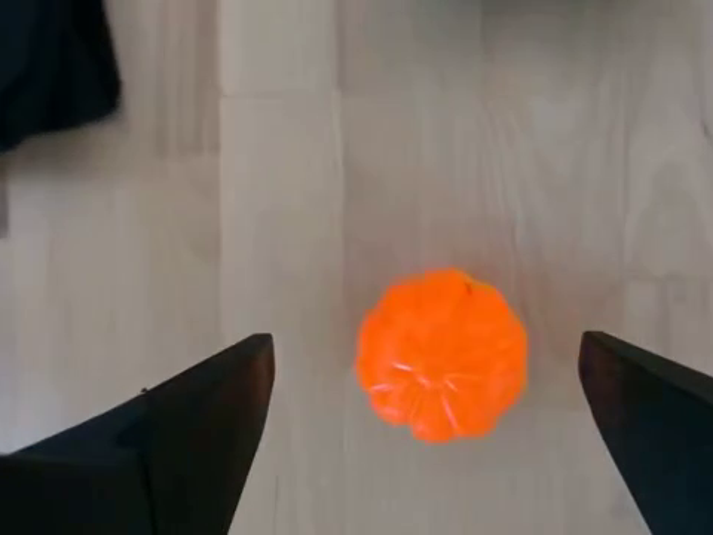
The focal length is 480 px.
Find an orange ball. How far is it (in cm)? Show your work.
Pixel: (440, 354)
Edges: (366, 314), (517, 396)
Apparent size = √((517 - 366)² + (396 - 314)²) = 172 px
Real size ≈ 4.9 cm
Depth = focal length × real size / apparent size = 480 × 4.9 / 172 = 13.7 cm
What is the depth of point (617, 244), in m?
0.156
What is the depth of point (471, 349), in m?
0.132
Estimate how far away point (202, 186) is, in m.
0.181
